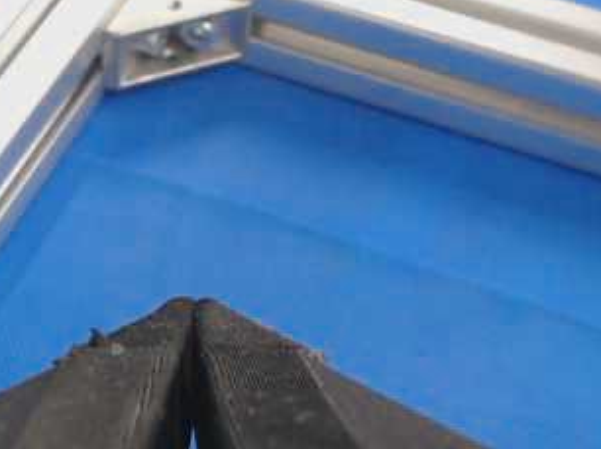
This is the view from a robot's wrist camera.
From where the picture was taken, pixel (397, 44) is about 32.5 centimeters away.
The direct distance between pixel (32, 61) and pixel (497, 448) works out to 14.5 centimeters.
The scene depth at pixel (99, 391) is 10.5 centimeters.
Relative to the camera, pixel (527, 144) sits at a depth of 32.7 centimeters.
Relative to the camera, pixel (376, 424) sits at a depth of 9.6 centimeters.
The straight-line distance between pixel (376, 424) and pixel (527, 144) is 23.9 centimeters.
Measured in 3D, the distance from pixel (397, 44) to pixel (173, 285) is 8.9 centimeters.
